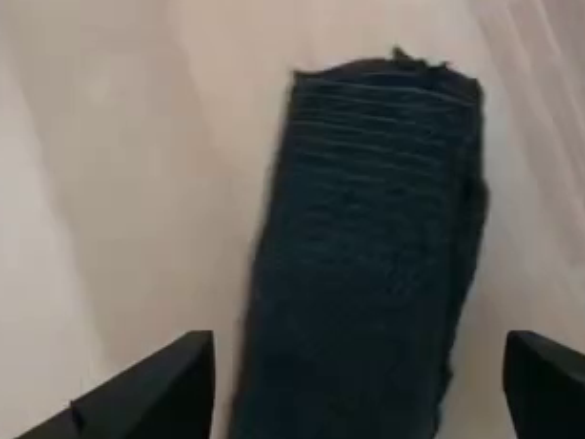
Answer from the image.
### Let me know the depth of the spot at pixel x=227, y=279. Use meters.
0.162 m

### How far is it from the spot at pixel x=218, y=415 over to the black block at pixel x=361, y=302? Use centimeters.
6.3 cm

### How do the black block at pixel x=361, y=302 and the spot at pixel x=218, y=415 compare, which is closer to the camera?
The black block at pixel x=361, y=302

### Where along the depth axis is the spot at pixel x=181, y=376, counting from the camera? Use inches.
3.3 in

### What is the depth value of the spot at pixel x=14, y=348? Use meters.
0.174 m

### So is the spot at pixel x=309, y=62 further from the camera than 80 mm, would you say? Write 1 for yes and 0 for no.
1

